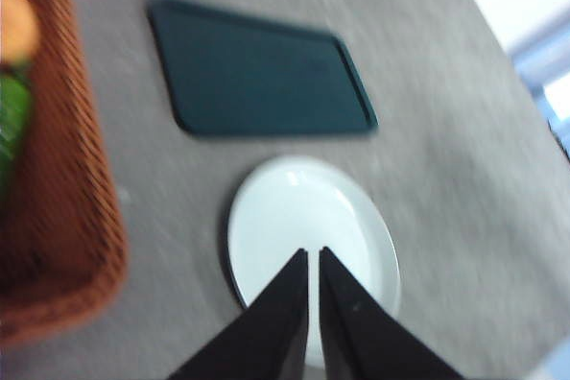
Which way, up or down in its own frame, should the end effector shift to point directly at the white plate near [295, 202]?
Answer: down
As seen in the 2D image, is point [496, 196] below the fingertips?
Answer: no
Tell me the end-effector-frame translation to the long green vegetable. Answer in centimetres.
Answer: 18.2 cm to the left, 1.1 cm up and 15.6 cm forward
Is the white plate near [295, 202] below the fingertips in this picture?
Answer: no
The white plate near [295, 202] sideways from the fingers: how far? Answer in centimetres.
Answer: 1.9 cm to the left
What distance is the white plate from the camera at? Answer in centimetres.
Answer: 41.5 cm
